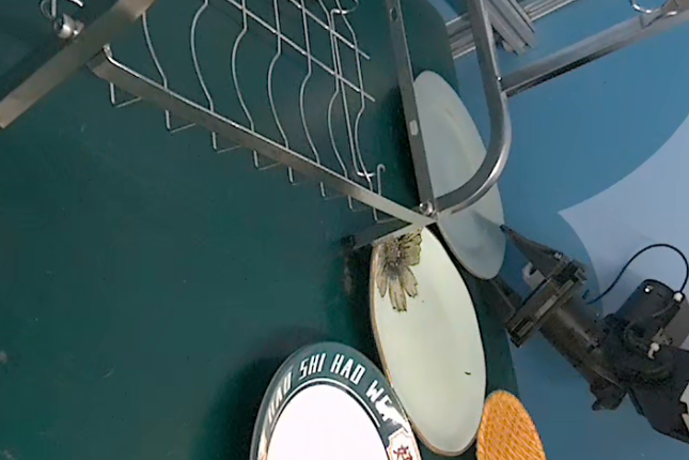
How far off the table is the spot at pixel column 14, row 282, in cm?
0.0 centimetres.
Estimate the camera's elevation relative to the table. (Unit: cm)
29.1 centimetres.
